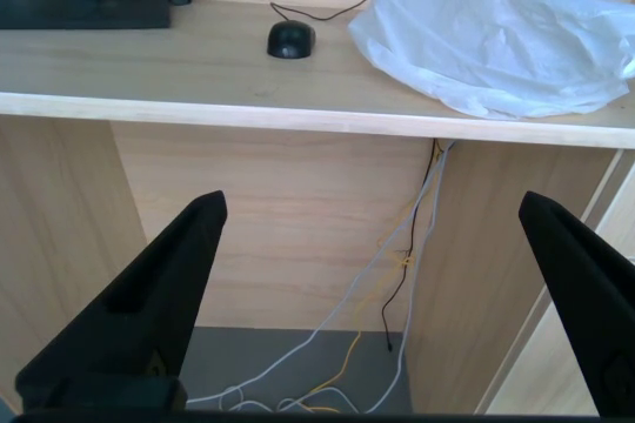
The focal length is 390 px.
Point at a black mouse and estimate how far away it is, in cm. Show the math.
Position in the image: (291, 40)
Edge pixels: (268, 39), (314, 39)
Apparent size = 314 - 268 = 46 px
Real size: about 5.3 cm
Depth = focal length * real size / apparent size = 390 * 5.3 / 46 = 44.9 cm
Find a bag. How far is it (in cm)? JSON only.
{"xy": [536, 53], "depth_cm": 28.0}
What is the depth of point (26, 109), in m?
0.306
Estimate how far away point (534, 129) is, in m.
0.312
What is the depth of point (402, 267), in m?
1.055
